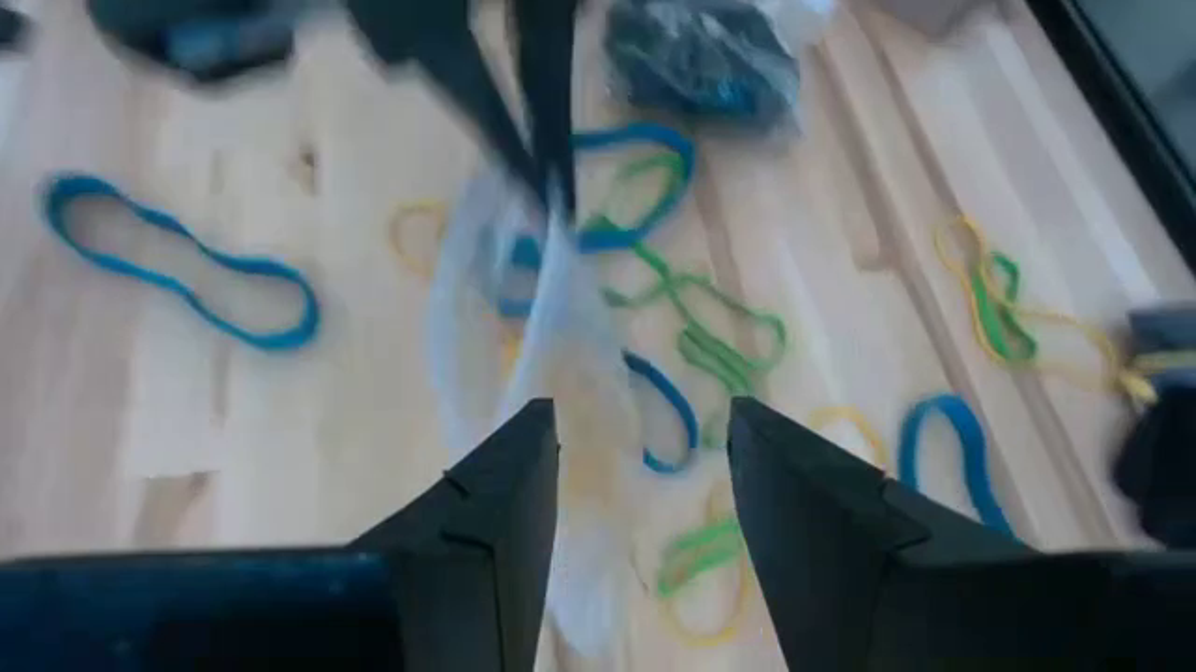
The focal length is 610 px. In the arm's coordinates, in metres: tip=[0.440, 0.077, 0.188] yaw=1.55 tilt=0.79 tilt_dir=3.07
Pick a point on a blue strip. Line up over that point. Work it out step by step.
Blue strip: at (71, 187)
Spot straight below the gripper: (595, 545)
Offset right in the picture: about -0.289 m
Offset up in the picture: about 0.180 m
Picture right, in the arm's axes = (cos(yaw), sin(yaw)) = (cos(1.55), sin(1.55)) = (0.021, 1.000)
Picture up, in the arm's axes = (-sin(yaw), cos(yaw)) = (-1.000, 0.021)
Move = offset right * picture right + offset up * picture up = -0.289 * (0.021, 1.000) + 0.180 * (-1.000, 0.021) = (-0.186, -0.285) m
Target = tip + move = (0.440, 0.077) + (-0.186, -0.285) = (0.254, -0.208) m
Distance to move = sqrt((-0.186)^2 + (-0.285)^2) = 0.340 m
Lined up before moving (within 0.02 m)? 0.340 >= 0.02, so no
